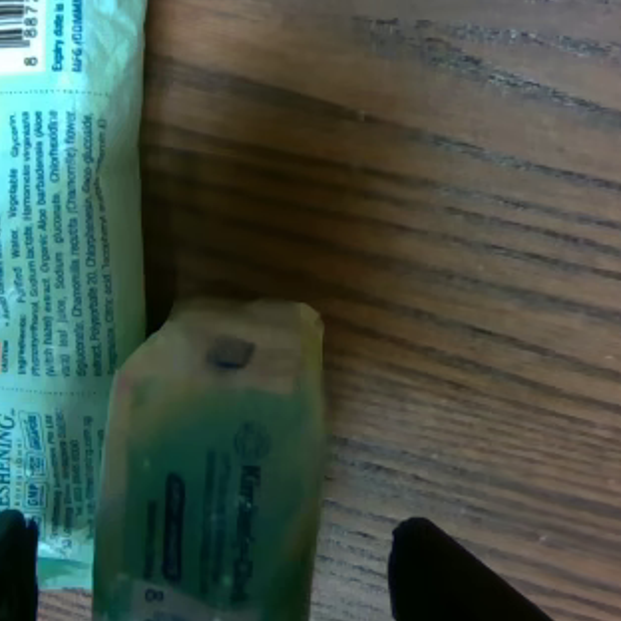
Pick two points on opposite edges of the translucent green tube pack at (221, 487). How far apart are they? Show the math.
Physical size ≈ 2.7 cm
Edges: (102, 482), (320, 492)
Size in pixels = √((320 - 102)² + (492 - 482)²) = 218 px
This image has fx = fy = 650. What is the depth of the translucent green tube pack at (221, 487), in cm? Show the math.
Depth = focal length · physical size / size in pixels = 650 · 2.7 / 218 = 8.1 cm
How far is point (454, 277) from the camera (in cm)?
11.5
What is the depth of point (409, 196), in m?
0.113
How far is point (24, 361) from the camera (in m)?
0.105
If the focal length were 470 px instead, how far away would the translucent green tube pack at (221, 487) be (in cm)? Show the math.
Depth = focal length · physical size / size in pixels = 470 · 2.7 / 218 = 5.8 cm
